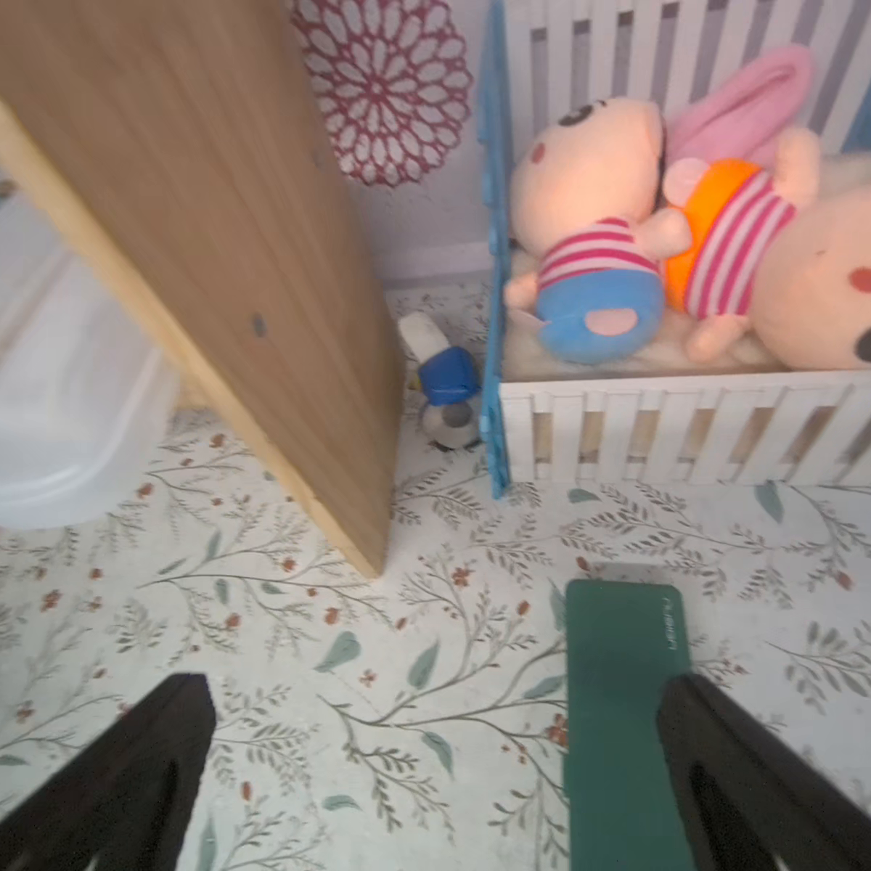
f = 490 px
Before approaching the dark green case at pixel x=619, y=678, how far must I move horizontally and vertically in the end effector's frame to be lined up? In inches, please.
Move 4.1 in right and 6.1 in down.
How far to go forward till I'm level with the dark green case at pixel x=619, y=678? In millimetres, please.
About 127 mm.
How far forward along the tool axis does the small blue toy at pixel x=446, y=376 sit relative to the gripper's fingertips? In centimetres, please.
28.3 cm along the approach axis.
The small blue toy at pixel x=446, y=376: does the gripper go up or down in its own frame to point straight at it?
Move down.
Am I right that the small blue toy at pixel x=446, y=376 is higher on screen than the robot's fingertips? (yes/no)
Yes.
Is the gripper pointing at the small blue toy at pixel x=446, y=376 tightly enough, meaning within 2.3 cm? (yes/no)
no
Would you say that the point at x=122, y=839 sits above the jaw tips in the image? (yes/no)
No.
